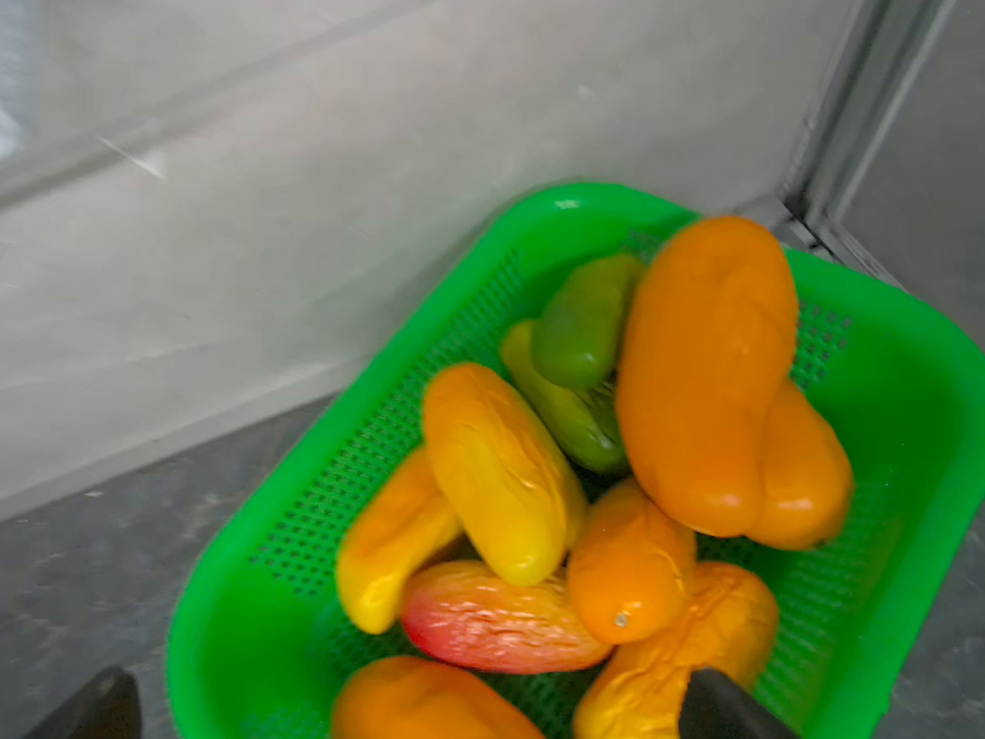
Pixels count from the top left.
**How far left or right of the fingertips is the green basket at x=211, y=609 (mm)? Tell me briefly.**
Around 111 millimeters left.

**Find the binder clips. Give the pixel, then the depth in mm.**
I can't find the binder clips in this picture.

